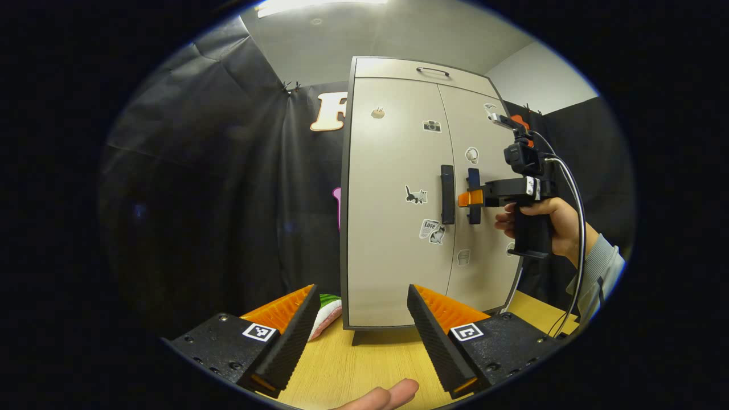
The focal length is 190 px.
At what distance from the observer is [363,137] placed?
0.387 metres

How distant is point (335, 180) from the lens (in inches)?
31.90

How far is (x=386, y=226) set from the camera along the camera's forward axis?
38.4cm

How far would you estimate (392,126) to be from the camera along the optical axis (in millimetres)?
387

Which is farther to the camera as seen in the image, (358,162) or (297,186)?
(297,186)

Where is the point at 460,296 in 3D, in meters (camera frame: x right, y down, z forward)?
(0.251, 0.265, 0.372)

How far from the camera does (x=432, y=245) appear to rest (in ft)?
1.254

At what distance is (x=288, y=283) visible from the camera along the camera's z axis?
80.0 cm

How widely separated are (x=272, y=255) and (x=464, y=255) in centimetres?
76.6

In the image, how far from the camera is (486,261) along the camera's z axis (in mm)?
369

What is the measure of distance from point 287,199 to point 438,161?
2.222 feet

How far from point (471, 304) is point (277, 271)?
820 millimetres

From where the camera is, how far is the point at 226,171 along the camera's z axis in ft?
1.521

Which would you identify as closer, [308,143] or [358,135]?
[358,135]

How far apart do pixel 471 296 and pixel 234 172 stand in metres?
0.854

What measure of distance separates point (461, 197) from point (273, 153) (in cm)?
80.2

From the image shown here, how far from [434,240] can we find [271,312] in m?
0.367

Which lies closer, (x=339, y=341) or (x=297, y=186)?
(x=339, y=341)

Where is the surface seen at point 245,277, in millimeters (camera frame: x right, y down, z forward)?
(-442, 297, 525)

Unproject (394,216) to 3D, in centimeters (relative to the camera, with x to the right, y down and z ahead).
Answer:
(6.5, 2.1, 38.4)

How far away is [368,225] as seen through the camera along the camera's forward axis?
38.5 centimetres
